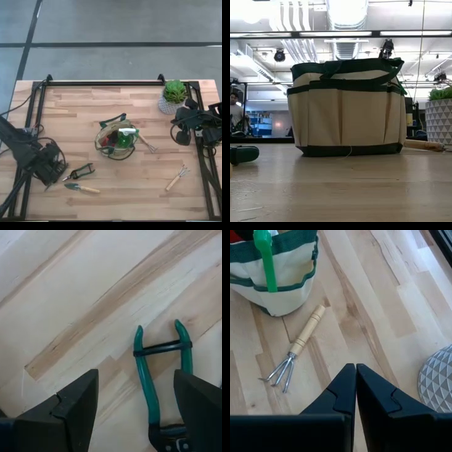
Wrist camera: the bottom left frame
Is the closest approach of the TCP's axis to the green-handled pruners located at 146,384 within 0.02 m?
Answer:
no
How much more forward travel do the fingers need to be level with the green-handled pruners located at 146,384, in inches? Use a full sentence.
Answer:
Moving straight along its axis, the tool tip reaches the level of the green-handled pruners located at 146,384 after 2.0 in.
